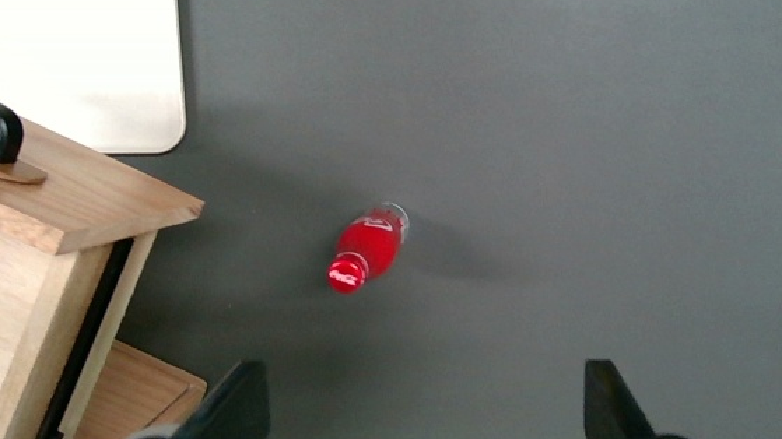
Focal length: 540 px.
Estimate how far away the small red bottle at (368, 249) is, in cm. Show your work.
Actual span ~ 5.1 cm
Edges: (347, 227), (387, 268)
Apparent span = sqrt((387 - 347)**2 + (268 - 227)**2) = 57 px
Distance = focal length * actual span / apparent span = 540 * 5.1 / 57 = 48.3 cm
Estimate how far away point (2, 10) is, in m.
0.574
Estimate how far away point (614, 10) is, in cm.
56.6
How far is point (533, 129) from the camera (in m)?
0.585
